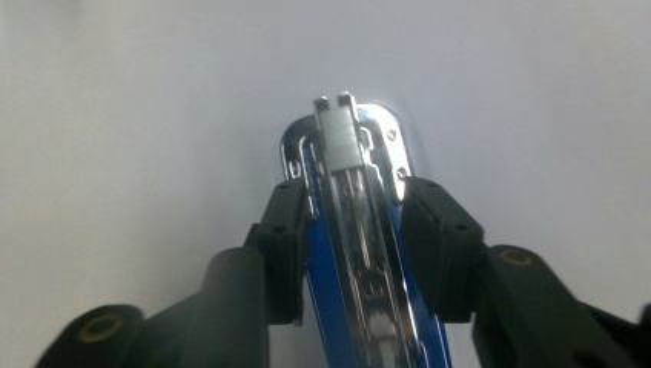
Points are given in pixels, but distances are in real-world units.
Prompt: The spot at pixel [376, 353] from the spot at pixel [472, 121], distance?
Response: 0.109 metres

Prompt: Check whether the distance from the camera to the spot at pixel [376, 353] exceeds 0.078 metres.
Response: yes

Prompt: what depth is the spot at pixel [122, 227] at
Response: 0.166 metres

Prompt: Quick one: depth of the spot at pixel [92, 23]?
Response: 0.187 metres

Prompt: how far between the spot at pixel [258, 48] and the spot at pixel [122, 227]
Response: 0.115 metres

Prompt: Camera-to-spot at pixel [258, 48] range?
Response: 0.173 metres

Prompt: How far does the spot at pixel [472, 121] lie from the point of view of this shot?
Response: 0.155 metres

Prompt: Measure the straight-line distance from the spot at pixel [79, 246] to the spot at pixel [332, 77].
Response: 0.153 metres

